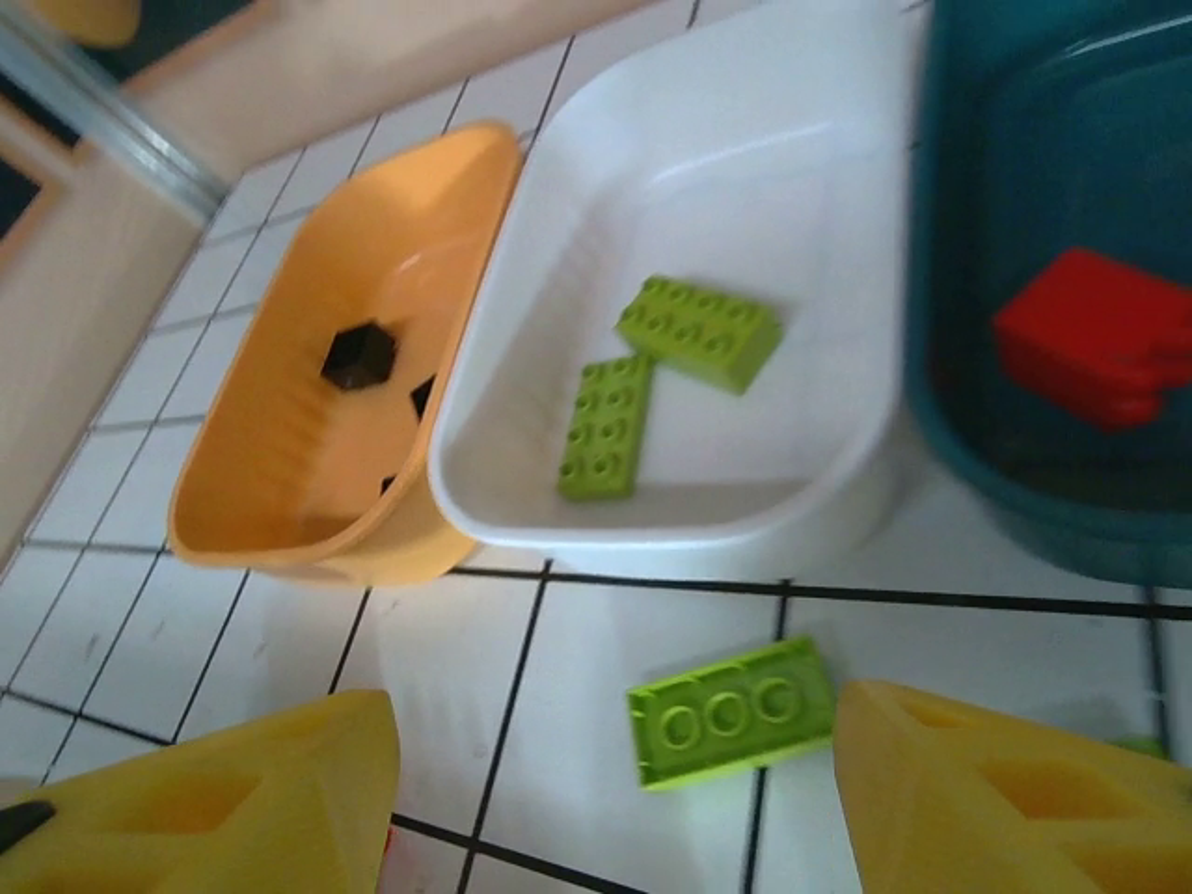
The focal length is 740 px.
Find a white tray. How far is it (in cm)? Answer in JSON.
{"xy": [734, 159], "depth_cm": 35.6}
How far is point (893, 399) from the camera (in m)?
0.19
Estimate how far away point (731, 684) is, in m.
0.23
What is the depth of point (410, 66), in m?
0.58
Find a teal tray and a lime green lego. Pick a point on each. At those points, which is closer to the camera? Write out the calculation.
Teal tray: at (1056, 107), depth: about 28.0 cm
Lime green lego: at (747, 712), depth: about 22.2 cm
Compare the depths: 22.2 < 28.0
Closer to the camera: lime green lego
